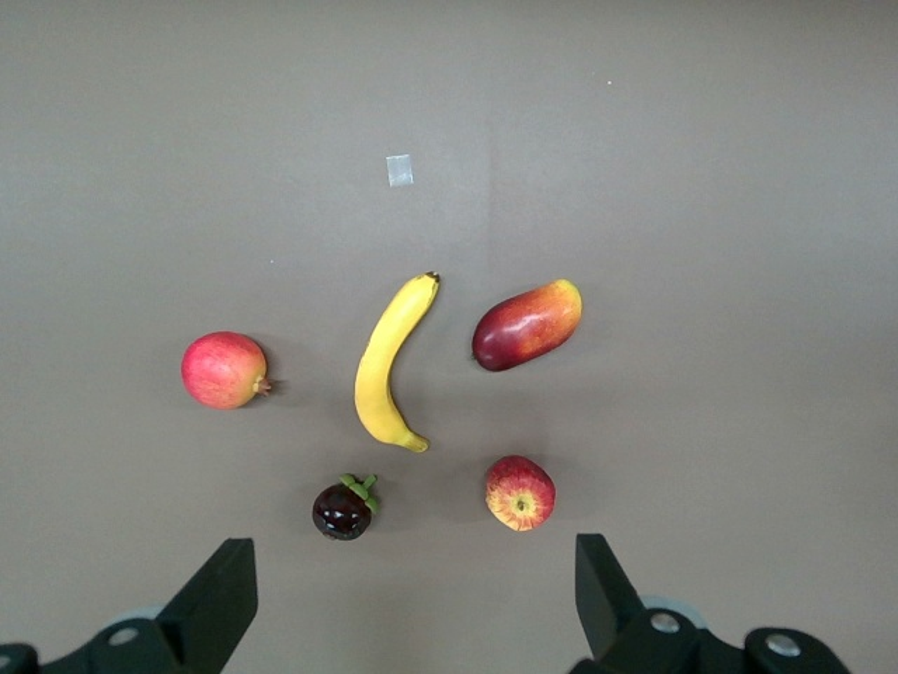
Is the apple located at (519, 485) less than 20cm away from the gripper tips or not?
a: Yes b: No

b

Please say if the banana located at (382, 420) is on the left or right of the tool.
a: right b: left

b

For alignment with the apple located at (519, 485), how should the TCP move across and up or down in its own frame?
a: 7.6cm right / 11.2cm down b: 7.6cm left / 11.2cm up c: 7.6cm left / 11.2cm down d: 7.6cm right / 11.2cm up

a

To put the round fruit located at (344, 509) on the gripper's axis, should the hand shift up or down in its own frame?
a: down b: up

a

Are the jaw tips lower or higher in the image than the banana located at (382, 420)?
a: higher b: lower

b

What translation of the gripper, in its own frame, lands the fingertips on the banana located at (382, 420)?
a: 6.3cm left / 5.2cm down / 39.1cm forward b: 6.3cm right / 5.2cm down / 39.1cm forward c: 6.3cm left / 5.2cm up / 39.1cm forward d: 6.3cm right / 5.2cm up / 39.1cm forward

a

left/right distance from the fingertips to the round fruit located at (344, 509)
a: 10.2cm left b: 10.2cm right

a

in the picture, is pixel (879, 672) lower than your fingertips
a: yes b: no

a

